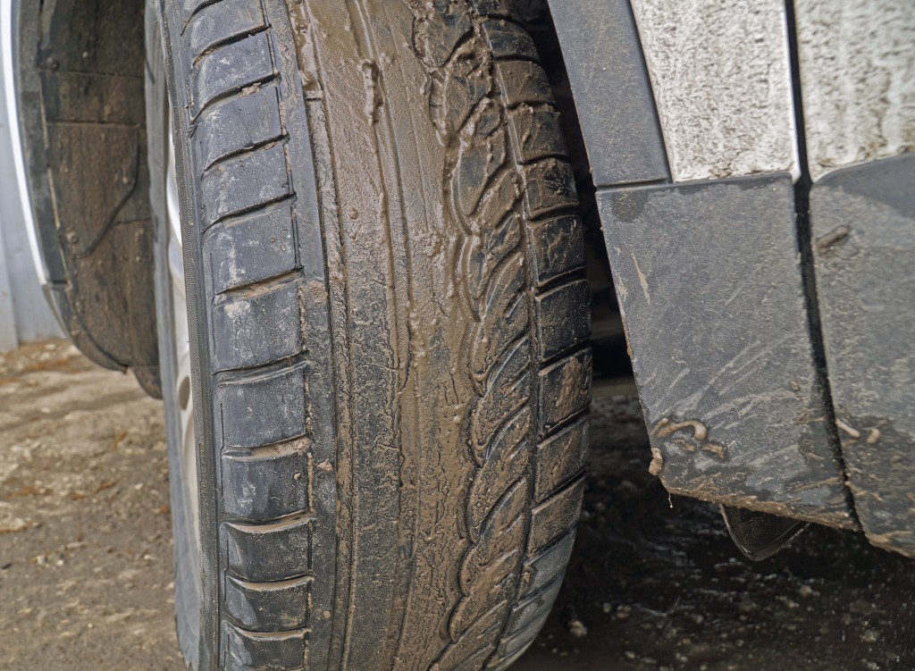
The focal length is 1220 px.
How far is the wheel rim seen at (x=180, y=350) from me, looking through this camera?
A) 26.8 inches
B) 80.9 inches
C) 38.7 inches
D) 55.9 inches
C)
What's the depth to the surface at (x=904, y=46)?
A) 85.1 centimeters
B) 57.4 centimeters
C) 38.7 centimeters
B)
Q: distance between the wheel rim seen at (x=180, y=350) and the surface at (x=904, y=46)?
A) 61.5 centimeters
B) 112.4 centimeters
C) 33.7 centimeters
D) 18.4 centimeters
A)
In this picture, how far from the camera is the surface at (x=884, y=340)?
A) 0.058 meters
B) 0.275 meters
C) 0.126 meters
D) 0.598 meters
D)
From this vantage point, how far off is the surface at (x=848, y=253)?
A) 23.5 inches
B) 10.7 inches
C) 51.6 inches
A)
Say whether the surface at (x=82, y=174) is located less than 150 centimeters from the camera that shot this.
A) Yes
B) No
A)
